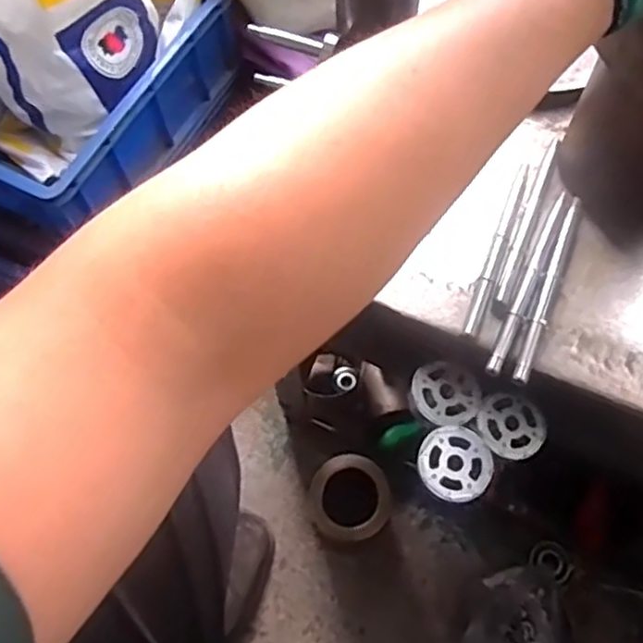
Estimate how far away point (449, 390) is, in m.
0.51
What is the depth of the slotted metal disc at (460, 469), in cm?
50.1
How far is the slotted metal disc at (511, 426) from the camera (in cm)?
51.7
